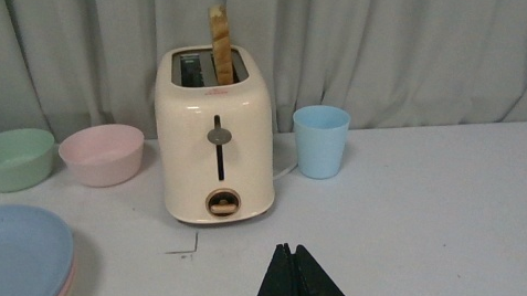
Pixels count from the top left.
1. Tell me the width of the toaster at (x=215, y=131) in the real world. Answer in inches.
Looks like 4.8 inches.
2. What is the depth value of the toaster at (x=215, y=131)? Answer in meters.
Around 0.437 meters.
